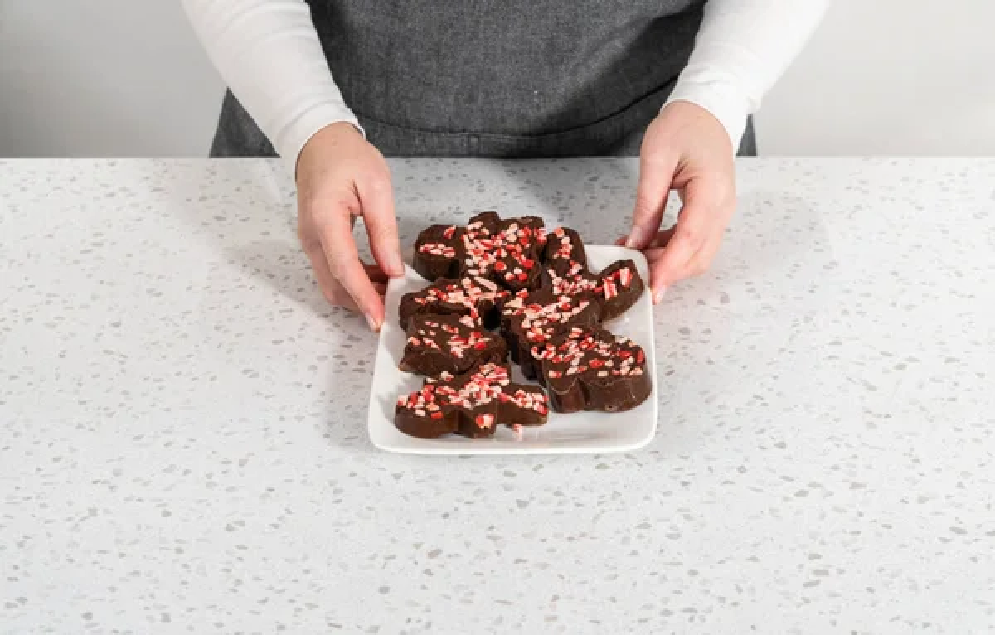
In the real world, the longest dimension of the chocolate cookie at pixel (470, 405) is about 0.3 ft.
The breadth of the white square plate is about 0.7 ft.
